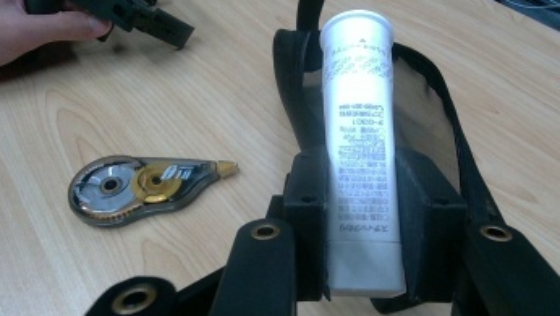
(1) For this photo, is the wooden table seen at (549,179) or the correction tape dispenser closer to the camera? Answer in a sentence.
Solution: The correction tape dispenser is closer to the camera.
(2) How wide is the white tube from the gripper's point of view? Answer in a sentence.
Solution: I'd put it at 0.020 m.
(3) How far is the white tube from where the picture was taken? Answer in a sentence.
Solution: I'd say 0.112 m.
